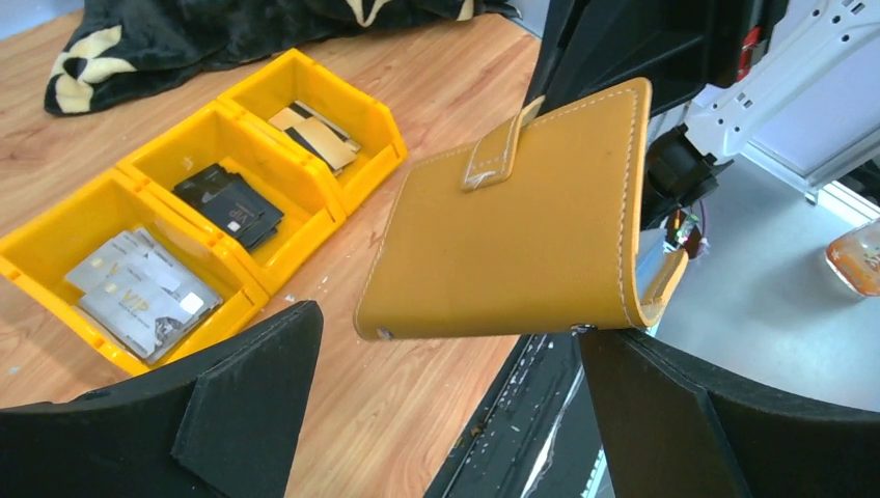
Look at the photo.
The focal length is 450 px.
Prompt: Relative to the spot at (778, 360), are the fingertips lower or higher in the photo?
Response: Higher.

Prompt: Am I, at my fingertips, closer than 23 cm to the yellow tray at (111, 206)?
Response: No.

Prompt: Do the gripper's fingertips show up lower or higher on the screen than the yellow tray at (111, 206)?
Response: Lower.

